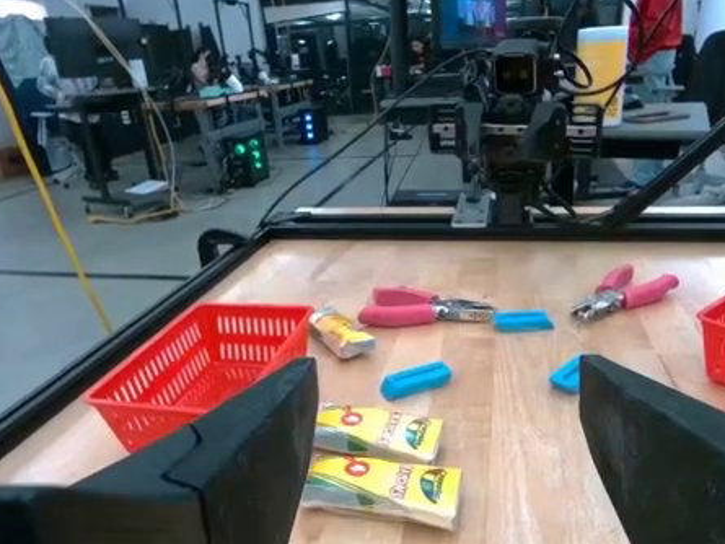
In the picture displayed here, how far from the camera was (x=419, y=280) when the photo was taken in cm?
62.9

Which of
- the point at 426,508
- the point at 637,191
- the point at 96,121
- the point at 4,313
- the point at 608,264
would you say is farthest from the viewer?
the point at 96,121

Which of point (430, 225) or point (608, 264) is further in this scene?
point (430, 225)

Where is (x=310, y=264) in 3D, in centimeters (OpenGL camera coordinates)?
(-6.8, 0.9, -70.9)

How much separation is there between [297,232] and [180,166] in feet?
14.522

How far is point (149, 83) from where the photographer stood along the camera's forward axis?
4.186m

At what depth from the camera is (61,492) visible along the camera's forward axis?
1.56 inches

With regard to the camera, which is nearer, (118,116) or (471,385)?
(471,385)

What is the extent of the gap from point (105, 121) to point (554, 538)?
4800 mm

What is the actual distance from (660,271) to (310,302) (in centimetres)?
40.7

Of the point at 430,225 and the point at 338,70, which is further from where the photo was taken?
the point at 338,70

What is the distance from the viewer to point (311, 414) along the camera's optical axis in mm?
99

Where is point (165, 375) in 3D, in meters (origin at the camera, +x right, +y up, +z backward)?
(-0.152, -0.080, -0.416)

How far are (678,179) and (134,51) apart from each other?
14.140 feet

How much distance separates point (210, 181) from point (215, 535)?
509.2 centimetres

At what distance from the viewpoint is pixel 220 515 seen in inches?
2.53

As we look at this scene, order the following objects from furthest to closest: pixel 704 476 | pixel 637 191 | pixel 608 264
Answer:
1. pixel 637 191
2. pixel 608 264
3. pixel 704 476

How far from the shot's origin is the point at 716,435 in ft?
0.218

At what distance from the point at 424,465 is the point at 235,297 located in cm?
37.4

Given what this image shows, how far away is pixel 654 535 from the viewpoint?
7.7 cm

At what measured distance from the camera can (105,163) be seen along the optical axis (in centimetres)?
443.6

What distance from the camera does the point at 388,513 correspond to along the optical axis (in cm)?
29.7

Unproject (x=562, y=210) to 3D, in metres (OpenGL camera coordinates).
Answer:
(0.297, 0.090, -0.764)
